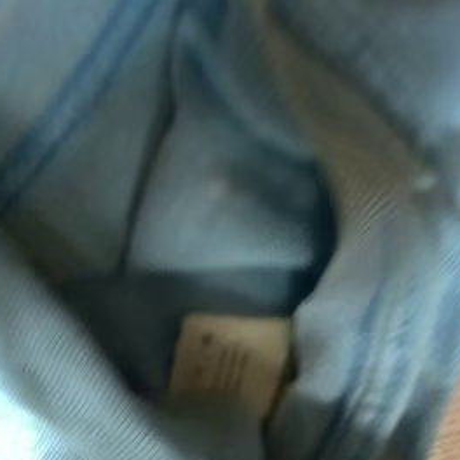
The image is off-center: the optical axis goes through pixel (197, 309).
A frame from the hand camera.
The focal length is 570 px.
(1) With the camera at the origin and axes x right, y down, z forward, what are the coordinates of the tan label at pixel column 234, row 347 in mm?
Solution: [10, 10, 155]
